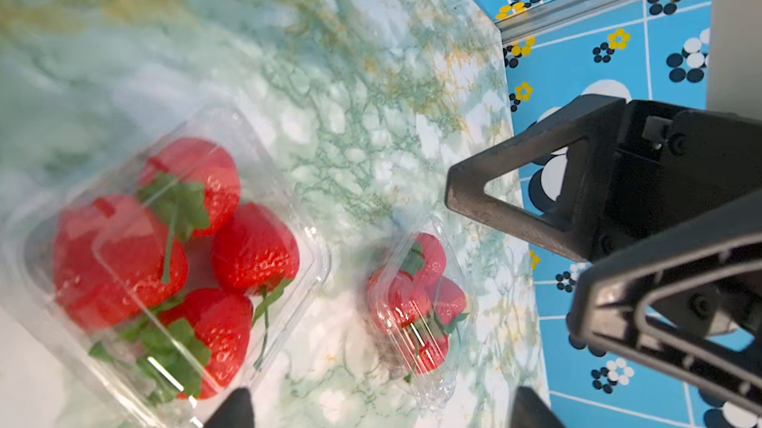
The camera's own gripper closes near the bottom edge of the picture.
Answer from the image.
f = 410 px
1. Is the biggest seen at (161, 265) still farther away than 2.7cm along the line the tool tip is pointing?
yep
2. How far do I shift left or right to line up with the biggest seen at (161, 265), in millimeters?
left: 79
